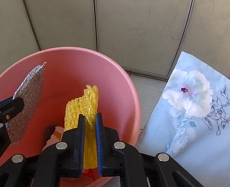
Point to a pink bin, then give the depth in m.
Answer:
[118,90], 0.201 m

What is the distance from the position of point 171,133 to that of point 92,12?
571mm

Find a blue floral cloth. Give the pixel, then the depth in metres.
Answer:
(205, 109), 0.169 metres

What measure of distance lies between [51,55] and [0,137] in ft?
0.576

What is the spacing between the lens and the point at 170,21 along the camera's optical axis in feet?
1.662

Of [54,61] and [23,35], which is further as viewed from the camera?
[23,35]

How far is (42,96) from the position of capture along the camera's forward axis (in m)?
0.270

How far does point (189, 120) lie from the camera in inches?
6.21

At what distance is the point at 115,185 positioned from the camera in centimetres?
11.6

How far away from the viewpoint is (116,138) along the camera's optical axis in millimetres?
94

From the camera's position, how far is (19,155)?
0.062 meters

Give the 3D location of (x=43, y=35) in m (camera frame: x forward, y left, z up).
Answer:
(0.684, 0.394, 0.323)

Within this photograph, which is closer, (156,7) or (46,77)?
(46,77)

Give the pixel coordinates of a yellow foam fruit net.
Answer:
(81, 106)

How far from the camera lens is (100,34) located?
0.628 m

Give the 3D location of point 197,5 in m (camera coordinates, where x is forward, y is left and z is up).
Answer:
(0.412, -0.345, 0.323)

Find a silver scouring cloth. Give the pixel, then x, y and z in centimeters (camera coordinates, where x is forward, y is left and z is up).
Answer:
(29,99), at (16.4, 11.1, -1.0)

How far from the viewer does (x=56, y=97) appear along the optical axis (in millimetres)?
293

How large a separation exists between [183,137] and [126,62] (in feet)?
2.074

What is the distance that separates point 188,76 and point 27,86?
22.4 centimetres

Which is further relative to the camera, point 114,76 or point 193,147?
point 114,76
